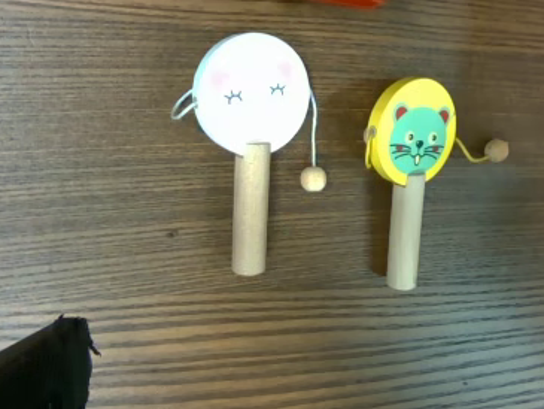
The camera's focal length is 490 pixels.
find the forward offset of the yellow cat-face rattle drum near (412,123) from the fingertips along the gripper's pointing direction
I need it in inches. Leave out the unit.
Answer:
5.3
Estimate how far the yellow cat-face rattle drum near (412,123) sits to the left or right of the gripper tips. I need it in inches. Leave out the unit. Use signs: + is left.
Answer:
-1.5
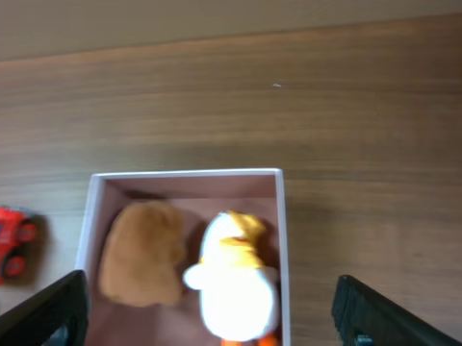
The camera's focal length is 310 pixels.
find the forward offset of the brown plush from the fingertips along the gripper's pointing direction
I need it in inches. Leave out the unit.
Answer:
6.6
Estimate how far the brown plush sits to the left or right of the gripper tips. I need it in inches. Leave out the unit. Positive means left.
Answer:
2.8
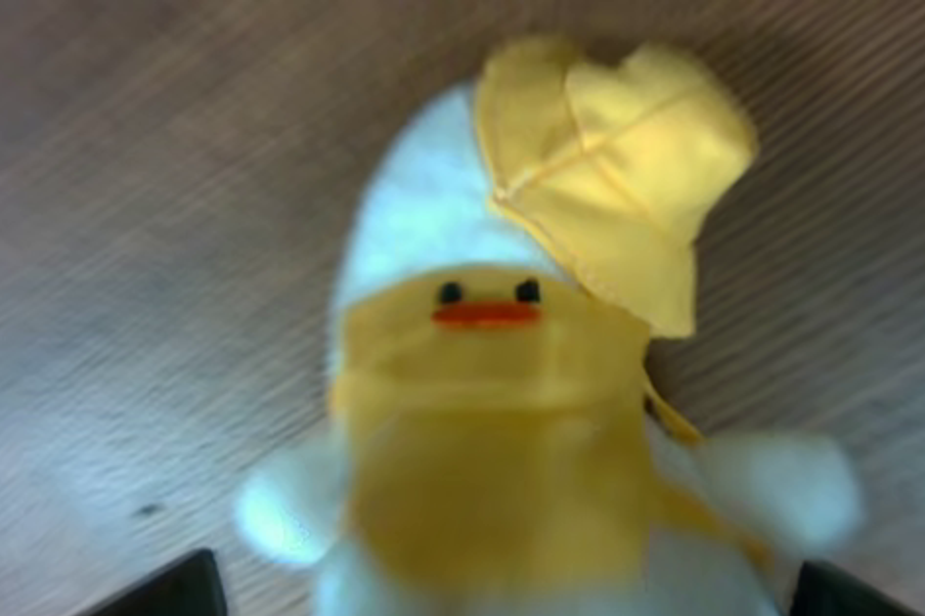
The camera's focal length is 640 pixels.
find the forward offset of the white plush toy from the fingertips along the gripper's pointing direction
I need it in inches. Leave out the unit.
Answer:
1.3
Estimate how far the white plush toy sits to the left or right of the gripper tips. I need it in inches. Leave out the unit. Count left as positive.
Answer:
-0.2
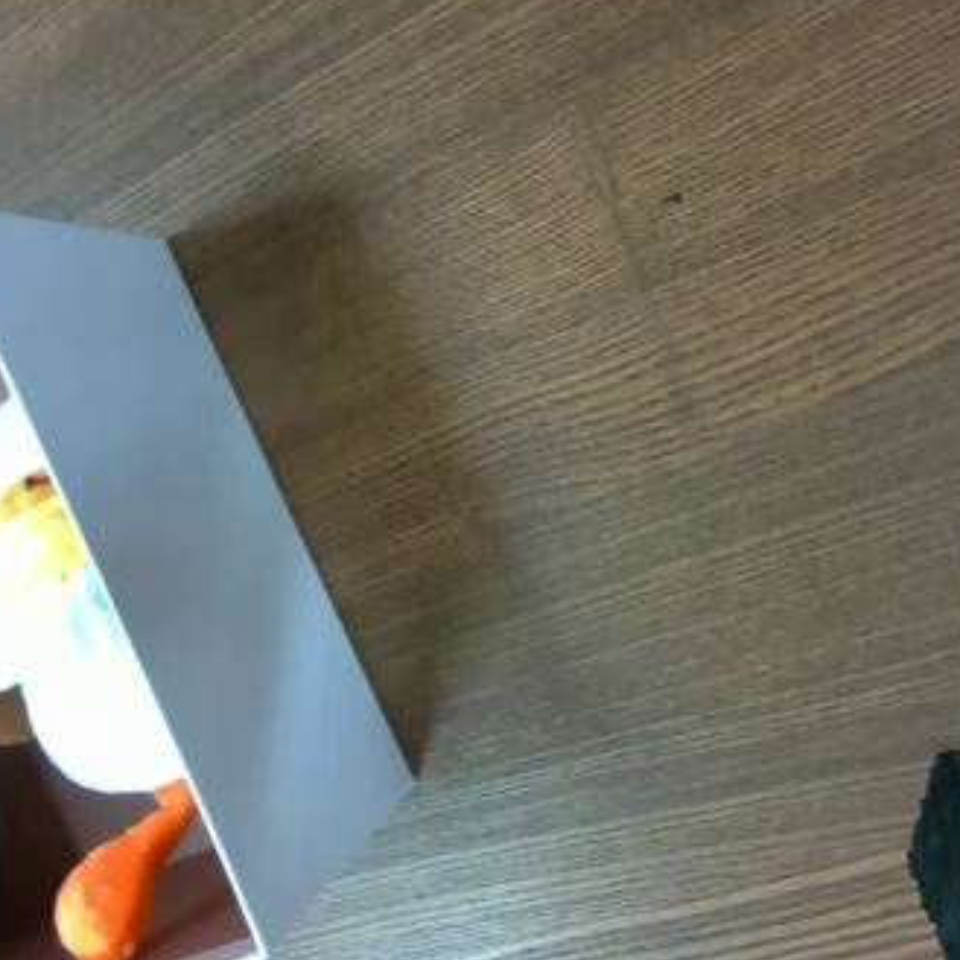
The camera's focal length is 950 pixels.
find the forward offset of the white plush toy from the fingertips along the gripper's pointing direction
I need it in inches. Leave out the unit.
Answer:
5.1
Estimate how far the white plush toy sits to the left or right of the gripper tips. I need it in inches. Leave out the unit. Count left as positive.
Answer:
4.5
